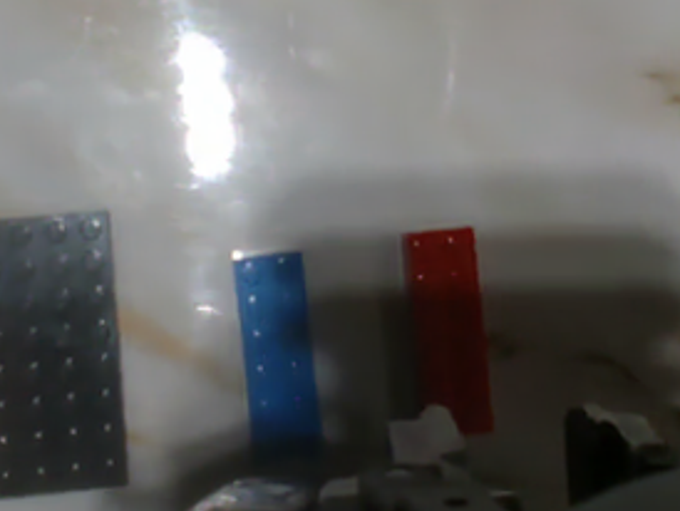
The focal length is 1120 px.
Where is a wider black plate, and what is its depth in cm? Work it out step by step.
Pixel: (45, 353)
Opposite edges: (37, 216), (58, 493)
Apparent size = √((58 - 37)² + (493 - 216)²) = 278 px
True size ≈ 6.4 cm
Depth = focal length · true size / apparent size = 1120 · 6.4 / 278 = 25.8 cm
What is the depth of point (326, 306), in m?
0.266
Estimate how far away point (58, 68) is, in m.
0.262
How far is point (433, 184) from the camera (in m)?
0.268
